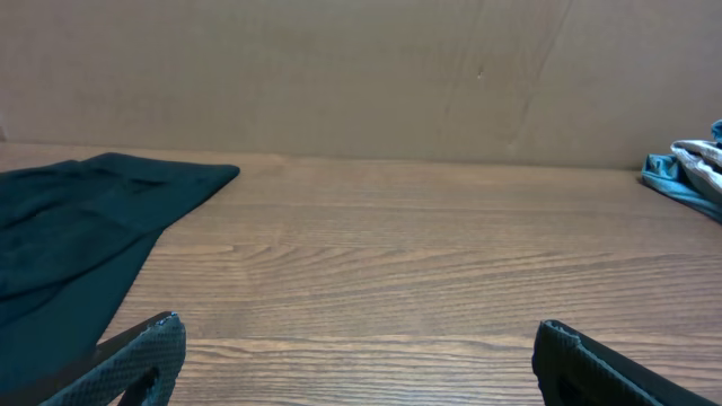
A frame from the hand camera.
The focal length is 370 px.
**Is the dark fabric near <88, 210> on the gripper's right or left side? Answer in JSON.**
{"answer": "left"}

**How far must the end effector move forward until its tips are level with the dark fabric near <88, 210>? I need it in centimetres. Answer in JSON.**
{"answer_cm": 28.1}

